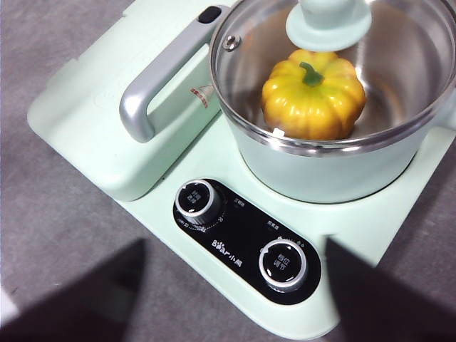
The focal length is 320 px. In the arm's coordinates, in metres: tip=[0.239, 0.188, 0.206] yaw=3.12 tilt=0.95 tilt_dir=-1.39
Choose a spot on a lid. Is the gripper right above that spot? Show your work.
Lid: at (239, 60)
Where the gripper would land: (280, 303)
Gap right in the image ≈ -0.010 m
Gap up in the image ≈ 0.163 m
Image right, in the arm's axes = (cos(yaw), sin(yaw)) = (cos(3.12), sin(3.12)) = (-1.000, 0.022)
Image up, in the arm's axes = (-sin(yaw), cos(yaw)) = (-0.022, -1.000)
Move = gap right · image right + gap up · image up = -0.010 · (-1.000, 0.022) + 0.163 · (-0.022, -1.000) = (0.006, -0.163) m
Target = tip + move = (0.239, 0.188) + (0.006, -0.163) = (0.245, 0.025) m
Distance to move = √(0.006² + (-0.163)²) = 0.163 m
Lined up (within 0.02 m)? 0.163 ≥ 0.02, so no
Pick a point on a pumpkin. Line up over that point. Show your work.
Pumpkin: at (314, 100)
Where the gripper would land: (280, 303)
Gap right in the image ≈ 0.042 m
Gap up in the image ≈ 0.131 m
Image right, in the arm's axes = (cos(yaw), sin(yaw)) = (cos(3.12), sin(3.12)) = (-1.000, 0.022)
Image up, in the arm's axes = (-sin(yaw), cos(yaw)) = (-0.022, -1.000)
Move = gap right · image right + gap up · image up = 0.042 · (-1.000, 0.022) + 0.131 · (-0.022, -1.000) = (-0.045, -0.130) m
Target = tip + move = (0.239, 0.188) + (-0.045, -0.130) = (0.194, 0.058) m
Distance to move = √((-0.045)² + (-0.130)²) = 0.138 m
Already lined up (within 0.02 m)? 0.138 ≥ 0.02, so no
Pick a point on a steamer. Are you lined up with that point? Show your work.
Steamer: at (321, 174)
Where the gripper would land: (280, 303)
Gap right in the image ≈ 0.040 m
Gap up in the image ≈ 0.068 m
Image right, in the arm's axes = (cos(yaw), sin(yaw)) = (cos(3.12), sin(3.12)) = (-1.000, 0.022)
Image up, in the arm's axes = (-sin(yaw), cos(yaw)) = (-0.022, -1.000)
Move = gap right · image right + gap up · image up = 0.040 · (-1.000, 0.022) + 0.068 · (-0.022, -1.000) = (-0.041, -0.067) m
Target = tip + move = (0.239, 0.188) + (-0.041, -0.067) = (0.198, 0.121) m
Distance to move = √((-0.041)² + (-0.067)²) = 0.079 m
Lined up (within 0.02 m)? 0.079 ≥ 0.02, so no
